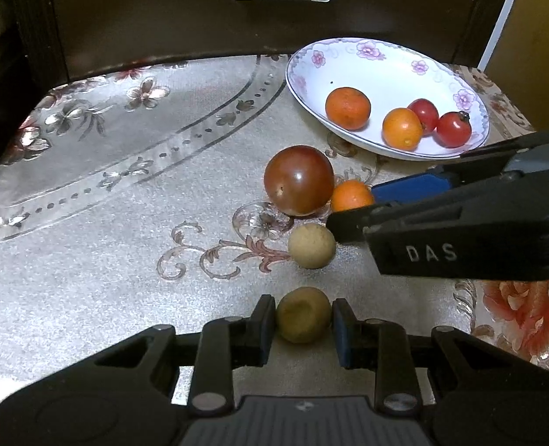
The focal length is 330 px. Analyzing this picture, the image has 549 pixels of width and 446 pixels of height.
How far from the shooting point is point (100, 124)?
9.71 inches

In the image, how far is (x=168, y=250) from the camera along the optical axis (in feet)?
0.61

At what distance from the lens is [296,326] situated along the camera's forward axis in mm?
139

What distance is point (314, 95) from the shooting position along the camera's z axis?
0.870ft

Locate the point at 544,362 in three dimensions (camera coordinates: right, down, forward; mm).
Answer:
(175, 92, 144)

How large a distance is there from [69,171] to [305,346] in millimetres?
211

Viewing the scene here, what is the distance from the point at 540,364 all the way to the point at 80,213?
32.4 centimetres

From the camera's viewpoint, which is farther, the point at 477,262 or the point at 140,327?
the point at 140,327

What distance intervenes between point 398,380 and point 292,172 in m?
0.13

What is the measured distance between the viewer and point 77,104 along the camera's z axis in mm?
260

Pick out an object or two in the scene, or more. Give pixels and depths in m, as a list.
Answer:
- paler longan (312, 245): 0.173 m
- plate (371, 70): 0.299 m
- large dark red tomato (299, 180): 0.180 m
- small orange (352, 195): 0.187 m
- patterned tablecloth (105, 197): 0.204 m
- brownish longan (304, 315): 0.140 m

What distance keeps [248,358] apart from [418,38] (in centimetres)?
37.3

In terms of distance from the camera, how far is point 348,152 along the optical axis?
24.3 cm

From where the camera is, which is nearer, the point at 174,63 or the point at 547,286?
the point at 547,286

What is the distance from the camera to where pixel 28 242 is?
0.575 ft

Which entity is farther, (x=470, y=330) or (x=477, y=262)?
(x=470, y=330)

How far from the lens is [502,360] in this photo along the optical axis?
6.4cm

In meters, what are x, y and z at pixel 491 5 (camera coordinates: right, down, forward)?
(0.252, -0.267, 0.259)
